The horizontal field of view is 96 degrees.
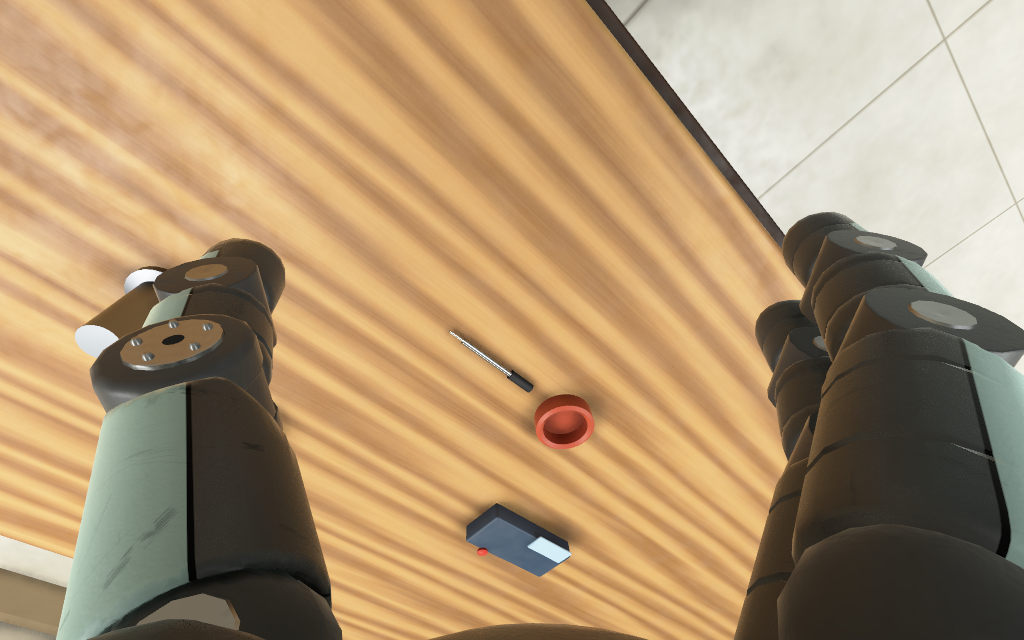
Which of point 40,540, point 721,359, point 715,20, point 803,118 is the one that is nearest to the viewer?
point 721,359

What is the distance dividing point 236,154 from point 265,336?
393 mm

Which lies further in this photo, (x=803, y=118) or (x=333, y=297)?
(x=803, y=118)

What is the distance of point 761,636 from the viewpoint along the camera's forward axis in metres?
0.07

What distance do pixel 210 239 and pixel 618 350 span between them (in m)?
0.46

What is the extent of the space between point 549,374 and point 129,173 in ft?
1.54

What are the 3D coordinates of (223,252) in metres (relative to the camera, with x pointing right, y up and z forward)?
(-0.086, 0.020, 0.137)

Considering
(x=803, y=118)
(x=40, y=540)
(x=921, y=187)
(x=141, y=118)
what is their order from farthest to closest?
(x=921, y=187)
(x=803, y=118)
(x=40, y=540)
(x=141, y=118)

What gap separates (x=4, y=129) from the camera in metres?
0.40

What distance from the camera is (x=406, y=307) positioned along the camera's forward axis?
51.3cm

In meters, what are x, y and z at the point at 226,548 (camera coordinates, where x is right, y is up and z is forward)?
(-0.034, -0.027, 0.055)

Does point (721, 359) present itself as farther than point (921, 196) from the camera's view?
No

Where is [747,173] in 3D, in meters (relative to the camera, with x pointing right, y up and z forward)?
(0.652, 0.406, 1.281)

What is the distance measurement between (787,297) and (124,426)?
61.0cm

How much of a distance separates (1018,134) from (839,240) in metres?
1.83

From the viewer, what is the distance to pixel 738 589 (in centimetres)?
87.2

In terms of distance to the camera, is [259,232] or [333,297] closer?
[259,232]

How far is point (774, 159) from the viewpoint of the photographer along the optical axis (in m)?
1.27

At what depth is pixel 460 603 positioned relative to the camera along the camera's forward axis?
2.710 feet

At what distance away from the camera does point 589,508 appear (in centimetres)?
71.7

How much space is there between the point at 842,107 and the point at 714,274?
1.06m

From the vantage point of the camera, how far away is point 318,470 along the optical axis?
0.63m

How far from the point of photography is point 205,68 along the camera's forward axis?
0.39 metres
